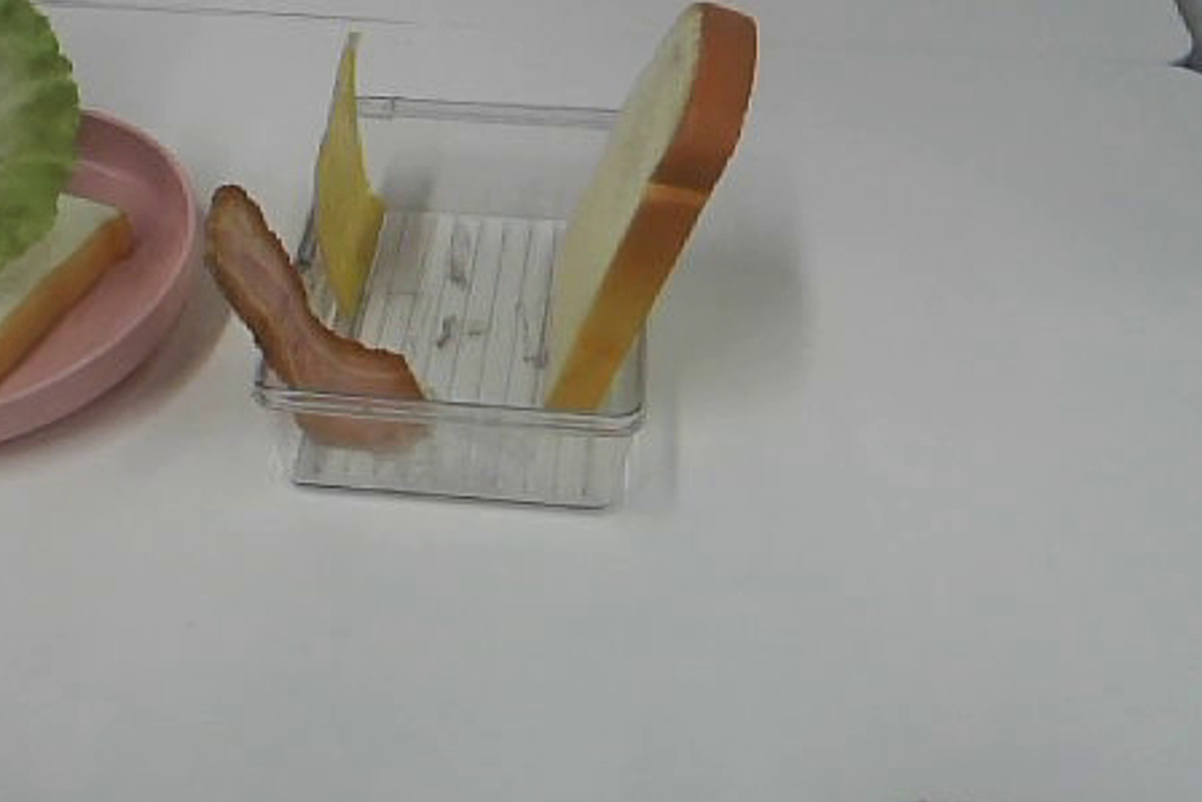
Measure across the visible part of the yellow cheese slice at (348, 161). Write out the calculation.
Physical size ≈ 10.4 cm
Opposite edges: (348, 38), (348, 315)
Size in pixels = 315 - 38 = 277 px
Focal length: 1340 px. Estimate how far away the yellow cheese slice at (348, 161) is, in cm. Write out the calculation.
Depth = focal length × physical size / size in pixels = 1340 × 10.4 / 277 = 50.3 cm
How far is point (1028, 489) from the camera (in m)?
0.474
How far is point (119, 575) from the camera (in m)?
0.454
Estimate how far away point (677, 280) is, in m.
0.552
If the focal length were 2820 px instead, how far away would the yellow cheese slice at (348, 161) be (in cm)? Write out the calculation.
Depth = focal length × physical size / size in pixels = 2820 × 10.4 / 277 = 105.9 cm
